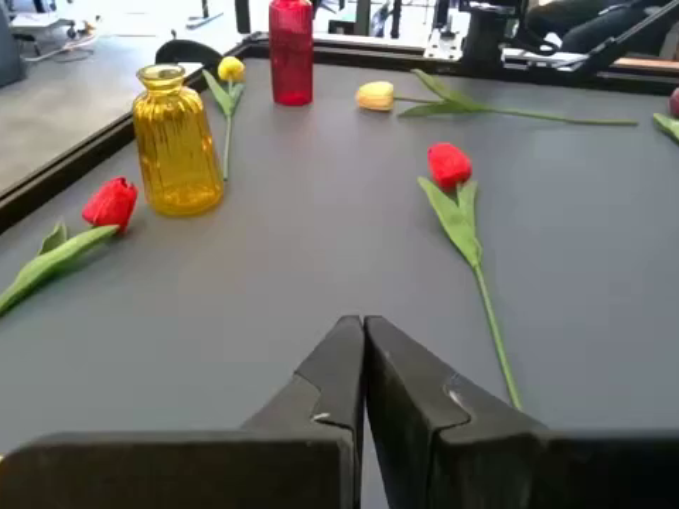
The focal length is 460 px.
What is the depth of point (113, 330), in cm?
28.4
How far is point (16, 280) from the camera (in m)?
0.302
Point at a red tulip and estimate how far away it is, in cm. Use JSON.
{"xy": [108, 209], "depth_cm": 34.3}
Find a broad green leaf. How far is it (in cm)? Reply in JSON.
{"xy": [41, 267], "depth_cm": 30.9}
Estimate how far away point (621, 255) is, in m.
0.345
